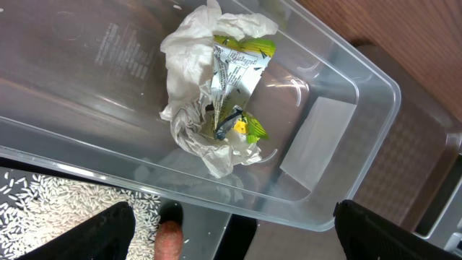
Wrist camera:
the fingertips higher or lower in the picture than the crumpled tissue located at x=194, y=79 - lower
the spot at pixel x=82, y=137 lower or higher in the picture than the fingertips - higher
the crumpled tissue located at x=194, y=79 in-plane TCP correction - 2.9 centimeters left / 2.7 centimeters up
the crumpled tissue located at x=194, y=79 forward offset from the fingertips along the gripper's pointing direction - 11.1 centimeters
